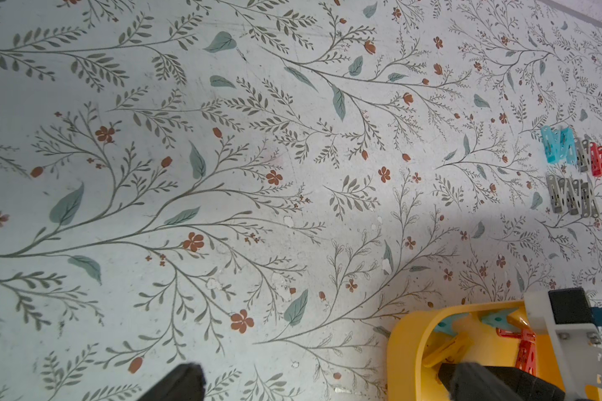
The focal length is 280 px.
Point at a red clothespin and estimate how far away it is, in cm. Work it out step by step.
Location: (596, 149)
Edge pixels: (597, 145), (597, 177)
Apparent span = 177 - 145 = 32 px
True span: about 6.1 cm
Distance from the camera = focal length * true span / apparent span = 280 * 6.1 / 32 = 53.4 cm
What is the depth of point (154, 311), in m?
0.23
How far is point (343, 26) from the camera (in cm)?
34.4
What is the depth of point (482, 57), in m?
0.44
